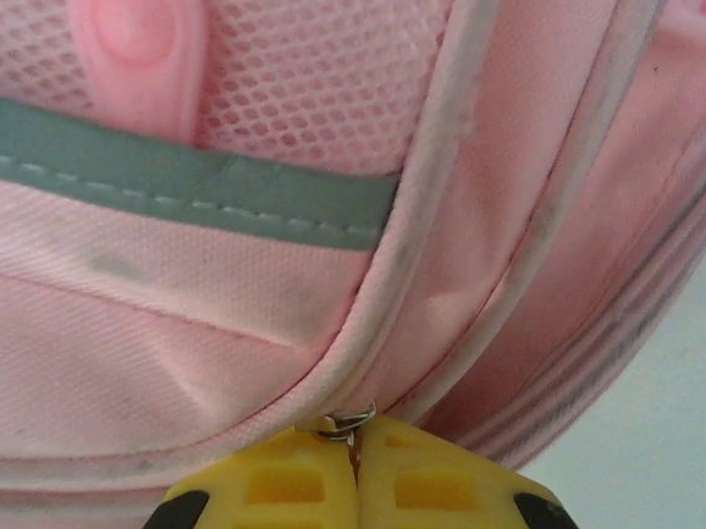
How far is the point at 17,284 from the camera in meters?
0.06

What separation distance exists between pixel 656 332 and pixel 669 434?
1.44 inches

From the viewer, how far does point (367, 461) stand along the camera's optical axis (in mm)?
72

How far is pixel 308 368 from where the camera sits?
0.224ft

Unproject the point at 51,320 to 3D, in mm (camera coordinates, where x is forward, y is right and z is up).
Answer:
(66, -42, -8)

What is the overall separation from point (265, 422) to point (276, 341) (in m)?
0.01

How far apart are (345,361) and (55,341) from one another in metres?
0.04

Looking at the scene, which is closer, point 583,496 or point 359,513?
point 359,513

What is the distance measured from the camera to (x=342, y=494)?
0.207 feet

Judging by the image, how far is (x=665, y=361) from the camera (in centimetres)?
15.3

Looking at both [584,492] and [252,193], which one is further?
[584,492]

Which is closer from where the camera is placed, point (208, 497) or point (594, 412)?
point (208, 497)

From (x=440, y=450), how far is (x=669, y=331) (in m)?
0.12

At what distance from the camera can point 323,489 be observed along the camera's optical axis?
0.07 metres

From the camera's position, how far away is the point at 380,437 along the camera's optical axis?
0.08 metres

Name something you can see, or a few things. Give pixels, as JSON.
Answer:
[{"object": "grey-green trim band", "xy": [186, 181]}]

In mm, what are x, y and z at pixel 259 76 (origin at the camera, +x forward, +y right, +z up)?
(54, -10, 21)

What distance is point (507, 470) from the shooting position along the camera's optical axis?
6.9cm
